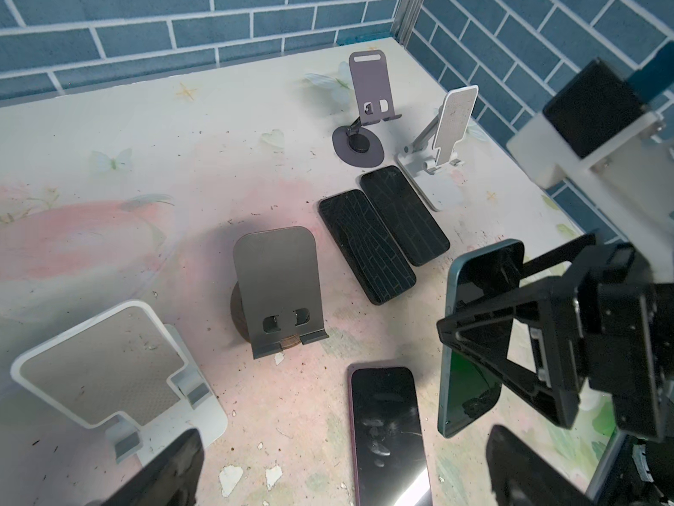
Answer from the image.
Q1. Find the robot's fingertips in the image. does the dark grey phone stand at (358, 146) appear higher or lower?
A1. higher

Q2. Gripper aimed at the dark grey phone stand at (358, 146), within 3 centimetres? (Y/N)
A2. N

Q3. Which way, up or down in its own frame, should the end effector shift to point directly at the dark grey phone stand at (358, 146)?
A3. up

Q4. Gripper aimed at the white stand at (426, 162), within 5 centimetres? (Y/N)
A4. N

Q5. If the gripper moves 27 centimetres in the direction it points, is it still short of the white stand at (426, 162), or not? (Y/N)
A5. Y

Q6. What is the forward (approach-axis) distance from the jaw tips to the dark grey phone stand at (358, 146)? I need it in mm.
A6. 403 millimetres

